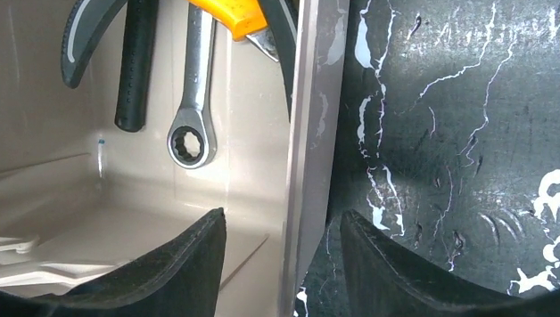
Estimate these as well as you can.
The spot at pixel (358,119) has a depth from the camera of 22 centimetres.
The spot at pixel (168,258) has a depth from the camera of 9 centimetres.
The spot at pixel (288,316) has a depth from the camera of 15 centimetres.
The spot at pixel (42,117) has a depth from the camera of 25 centimetres.
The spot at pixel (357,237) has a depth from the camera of 11 centimetres.
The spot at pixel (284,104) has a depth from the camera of 24 centimetres.
